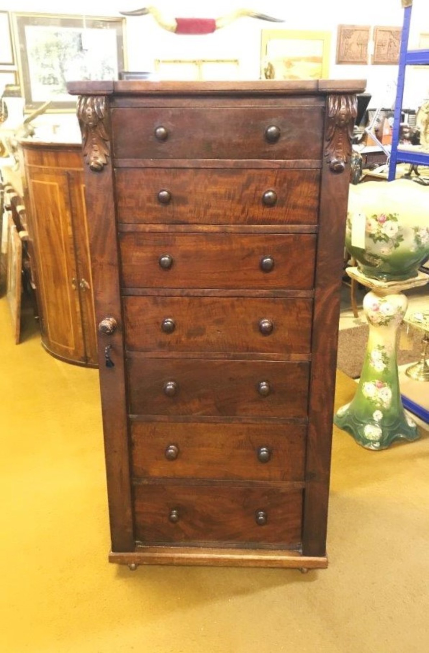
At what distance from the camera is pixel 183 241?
4.77 ft

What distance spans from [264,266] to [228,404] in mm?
408

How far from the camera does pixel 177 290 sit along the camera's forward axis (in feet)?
4.91

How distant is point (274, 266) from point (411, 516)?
1.12m

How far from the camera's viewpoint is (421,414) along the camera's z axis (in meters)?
2.63

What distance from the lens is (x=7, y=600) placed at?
5.49 ft

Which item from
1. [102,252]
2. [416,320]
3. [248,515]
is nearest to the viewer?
[102,252]

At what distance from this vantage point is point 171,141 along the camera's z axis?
137 cm

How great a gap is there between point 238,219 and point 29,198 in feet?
6.13

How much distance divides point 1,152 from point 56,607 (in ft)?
11.4

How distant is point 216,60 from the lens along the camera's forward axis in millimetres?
1685

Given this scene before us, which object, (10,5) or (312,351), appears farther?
(10,5)

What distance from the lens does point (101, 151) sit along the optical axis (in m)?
1.38

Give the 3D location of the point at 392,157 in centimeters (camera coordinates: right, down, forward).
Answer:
(82, -78, 264)

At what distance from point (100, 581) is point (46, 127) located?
337cm

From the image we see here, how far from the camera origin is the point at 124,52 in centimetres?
422

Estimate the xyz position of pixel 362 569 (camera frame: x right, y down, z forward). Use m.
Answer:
(0.46, 0.75, 1.78)

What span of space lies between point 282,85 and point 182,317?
0.61 m

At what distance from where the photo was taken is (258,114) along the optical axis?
1338 mm

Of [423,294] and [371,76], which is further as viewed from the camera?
[371,76]

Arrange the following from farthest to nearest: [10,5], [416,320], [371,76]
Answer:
[371,76] → [10,5] → [416,320]

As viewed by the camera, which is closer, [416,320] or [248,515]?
[248,515]

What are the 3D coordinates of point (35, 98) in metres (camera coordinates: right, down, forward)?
(-1.28, -1.63, 4.11)
